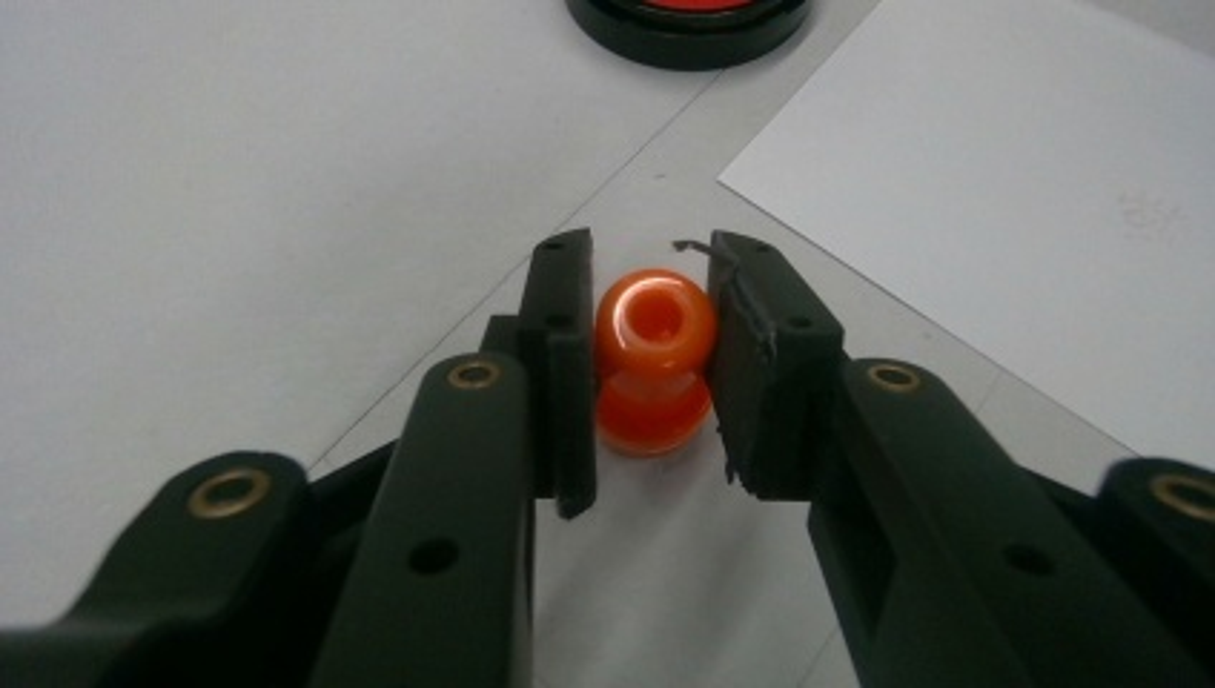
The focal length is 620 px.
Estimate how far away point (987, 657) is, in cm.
4.6
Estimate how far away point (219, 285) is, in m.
0.133
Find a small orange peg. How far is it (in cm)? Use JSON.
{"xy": [654, 322], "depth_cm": 10.3}
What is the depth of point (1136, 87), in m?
0.153
